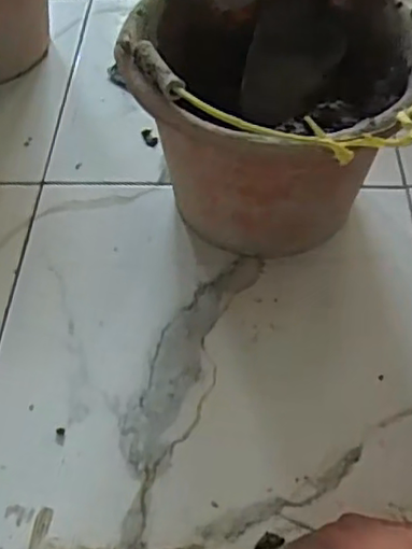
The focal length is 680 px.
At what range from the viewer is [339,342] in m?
0.618

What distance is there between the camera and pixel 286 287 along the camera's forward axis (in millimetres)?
653

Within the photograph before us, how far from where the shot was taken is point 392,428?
0.573 meters

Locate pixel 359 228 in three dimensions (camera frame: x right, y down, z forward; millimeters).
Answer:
(155, -47, 692)

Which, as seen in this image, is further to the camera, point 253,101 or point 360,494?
point 253,101

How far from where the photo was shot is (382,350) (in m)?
0.614

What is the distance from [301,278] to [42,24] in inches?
20.09

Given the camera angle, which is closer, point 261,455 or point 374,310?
point 261,455

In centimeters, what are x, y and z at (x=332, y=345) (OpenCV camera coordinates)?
(11.2, 6.1, 61.8)

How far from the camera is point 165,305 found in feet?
2.130

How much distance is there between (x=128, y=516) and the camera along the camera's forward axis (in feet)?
1.748

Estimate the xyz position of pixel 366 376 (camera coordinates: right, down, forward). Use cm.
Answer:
(13.7, 8.6, 59.9)

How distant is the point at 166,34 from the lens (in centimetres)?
67.2

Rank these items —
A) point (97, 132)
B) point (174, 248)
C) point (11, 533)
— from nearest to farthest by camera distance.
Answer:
point (11, 533) < point (174, 248) < point (97, 132)

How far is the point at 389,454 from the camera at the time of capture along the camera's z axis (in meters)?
0.561

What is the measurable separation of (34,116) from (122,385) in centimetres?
40.3

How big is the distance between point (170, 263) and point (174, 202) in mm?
73

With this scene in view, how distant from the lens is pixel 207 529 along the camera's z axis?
526mm

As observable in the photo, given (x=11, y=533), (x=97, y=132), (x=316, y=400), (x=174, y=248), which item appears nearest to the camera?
(x=11, y=533)

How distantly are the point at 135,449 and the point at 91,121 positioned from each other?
0.439 metres

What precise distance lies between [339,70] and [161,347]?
322 mm

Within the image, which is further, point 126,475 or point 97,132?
point 97,132

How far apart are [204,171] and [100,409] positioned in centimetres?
22.3
